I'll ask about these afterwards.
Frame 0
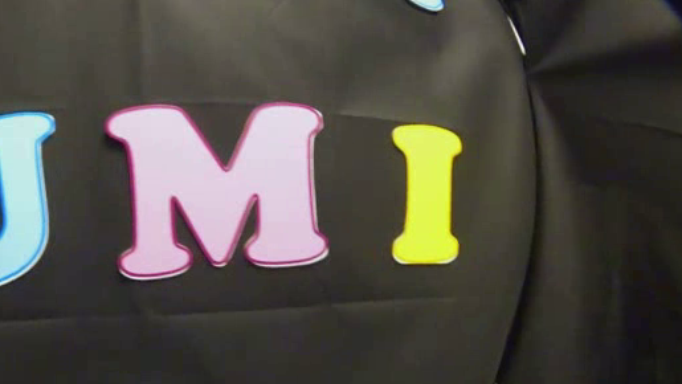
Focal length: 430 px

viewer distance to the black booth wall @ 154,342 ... 62.1 centimetres.
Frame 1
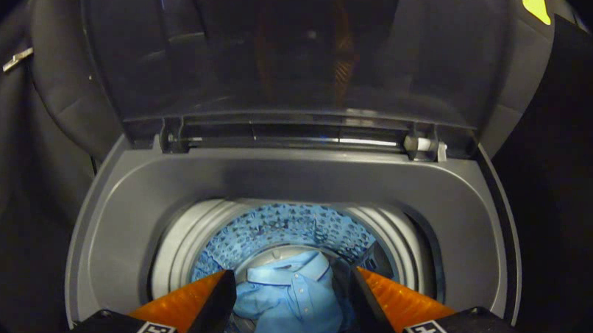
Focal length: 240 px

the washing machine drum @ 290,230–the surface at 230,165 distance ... 9.2 centimetres.
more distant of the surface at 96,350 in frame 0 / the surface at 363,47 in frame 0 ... The surface at 363,47 in frame 0.
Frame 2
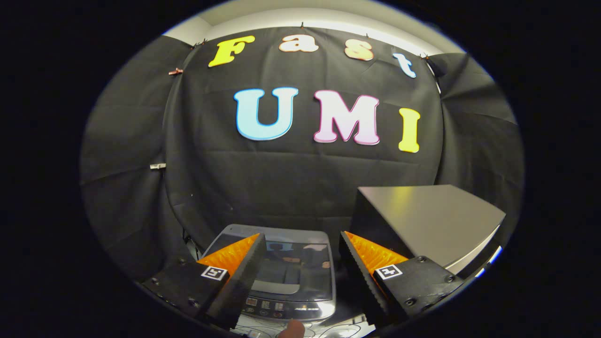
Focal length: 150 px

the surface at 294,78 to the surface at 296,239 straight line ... 82.9 centimetres.
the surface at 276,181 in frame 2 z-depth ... 75.8 centimetres.
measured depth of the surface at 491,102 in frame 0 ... 95.3 centimetres.
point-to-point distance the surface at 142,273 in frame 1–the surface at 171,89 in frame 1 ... 20.0 centimetres.
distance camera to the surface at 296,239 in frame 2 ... 43.8 centimetres.
